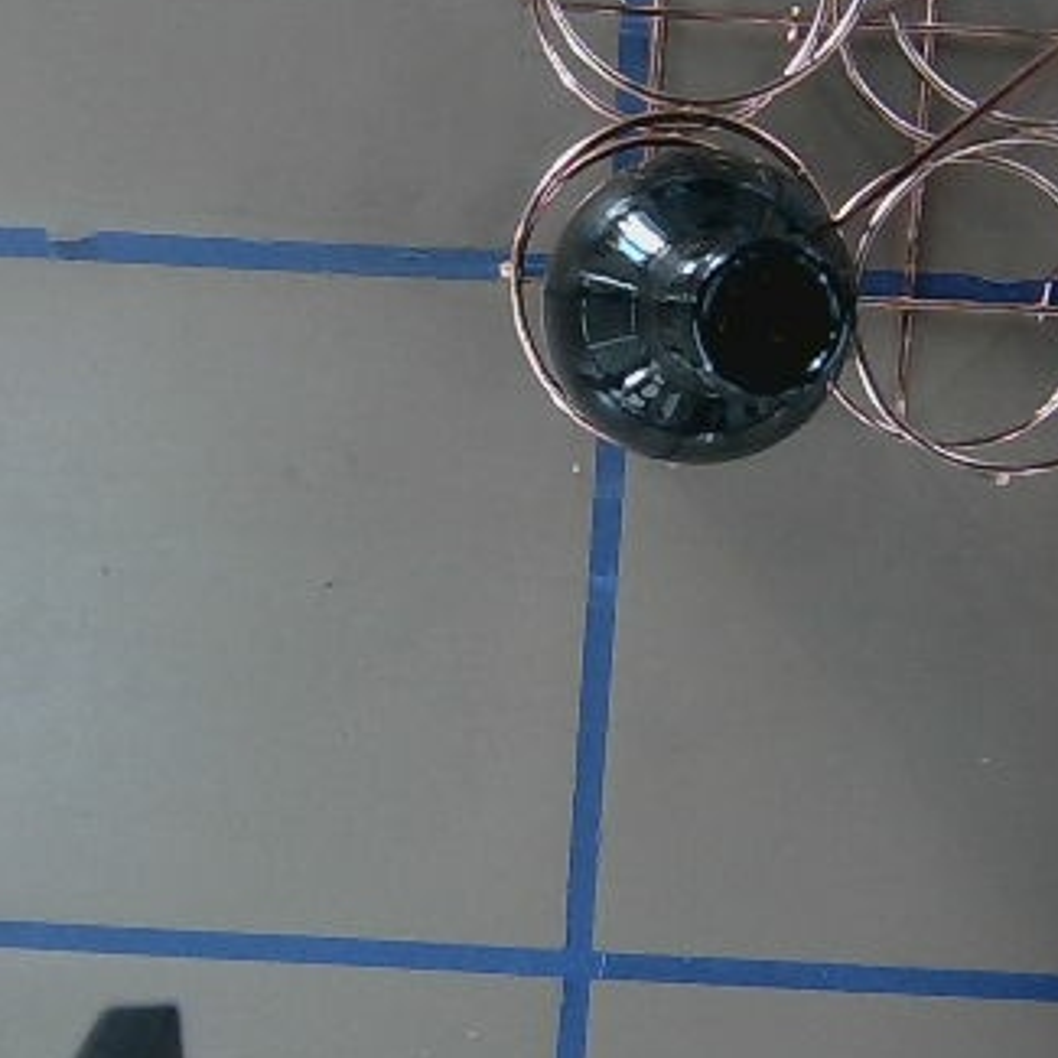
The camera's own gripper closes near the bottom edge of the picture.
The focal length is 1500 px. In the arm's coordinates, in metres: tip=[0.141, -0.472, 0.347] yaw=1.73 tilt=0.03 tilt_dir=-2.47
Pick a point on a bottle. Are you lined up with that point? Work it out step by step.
Bottle: pixel (698, 291)
Where the gripper would land: (577, 576)
Gap right in the picture ≈ 0.016 m
Gap up in the picture ≈ 0.082 m
Picture right, in the arm's axes = (cos(yaw), sin(yaw)) = (cos(1.73), sin(1.73)) = (-0.159, 0.987)
Picture up, in the arm's axes = (-sin(yaw), cos(yaw)) = (-0.987, -0.159)
Move = gap right × picture right + gap up × picture up = 0.016 × (-0.159, 0.987) + 0.082 × (-0.987, -0.159) = (-0.083, 0.003) m
Goal = tip + move = (0.141, -0.472) + (-0.083, 0.003) = (0.058, -0.469) m
Length of the move = √((-0.083)² + 0.003²) = 0.083 m
Lined up (within 0.02 m)? 0.083 ≥ 0.02, so no
